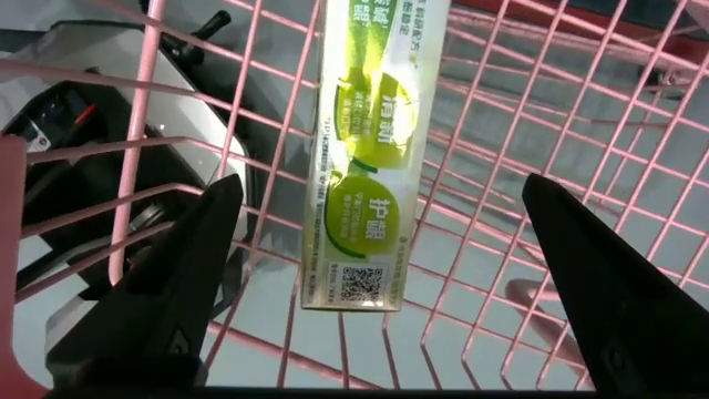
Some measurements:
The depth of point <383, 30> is 13 cm.
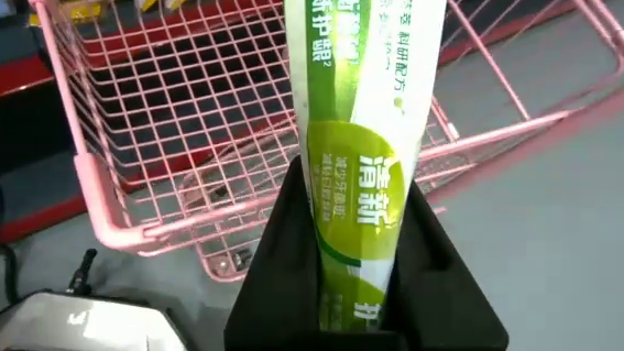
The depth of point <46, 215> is 86 cm.
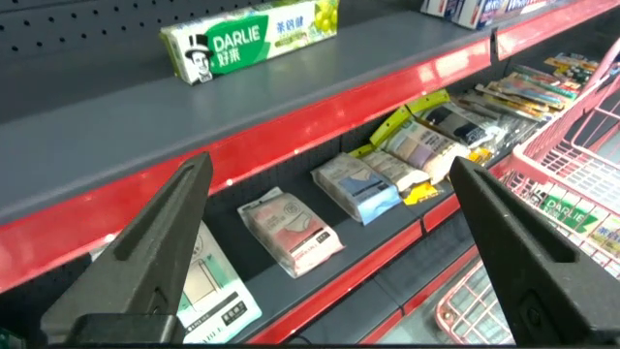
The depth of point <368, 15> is 51 cm.
